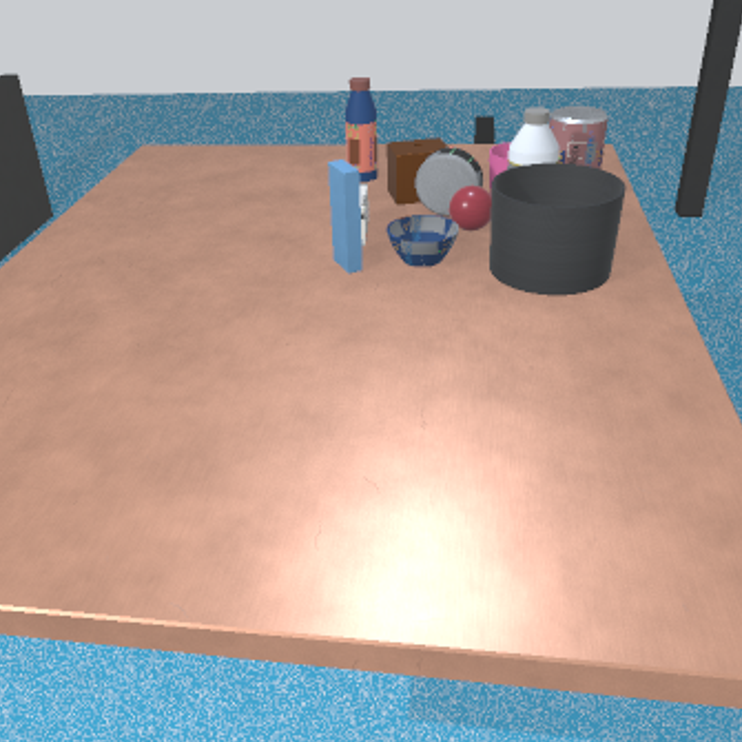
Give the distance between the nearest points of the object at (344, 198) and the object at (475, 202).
5.7 in

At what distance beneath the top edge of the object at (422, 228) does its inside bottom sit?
1.5 in

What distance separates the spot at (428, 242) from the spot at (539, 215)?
5.2 in

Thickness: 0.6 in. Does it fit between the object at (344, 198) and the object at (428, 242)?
yep

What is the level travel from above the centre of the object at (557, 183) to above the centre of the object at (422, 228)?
5.8 in

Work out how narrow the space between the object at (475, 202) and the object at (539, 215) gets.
1.8 in

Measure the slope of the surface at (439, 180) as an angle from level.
90 degrees

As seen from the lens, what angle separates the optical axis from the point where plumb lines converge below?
57 degrees

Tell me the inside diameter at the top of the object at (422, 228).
3.1 in

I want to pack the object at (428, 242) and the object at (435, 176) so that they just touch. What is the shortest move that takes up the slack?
3.5 in

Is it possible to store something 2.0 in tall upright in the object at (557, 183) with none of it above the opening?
yep

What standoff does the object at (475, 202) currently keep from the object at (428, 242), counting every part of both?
1.5 in

